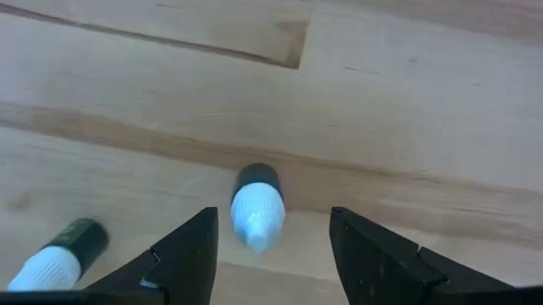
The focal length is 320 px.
Moving the white cap at 257,209 horizontally to reach the bottle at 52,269: right or left? Return JSON.
=> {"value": "left"}
Looking at the frame, which way is the white cap at 257,209 from the bottle, up or down? Return JSON.
=> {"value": "up"}
Would the gripper, opening to 0.039 metres, be wide enough for the white cap at 257,209? Return JSON.
=> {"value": true}
